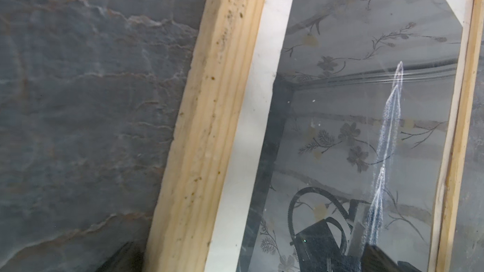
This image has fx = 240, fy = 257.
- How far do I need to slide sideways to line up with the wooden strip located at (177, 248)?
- 2.8cm to the left
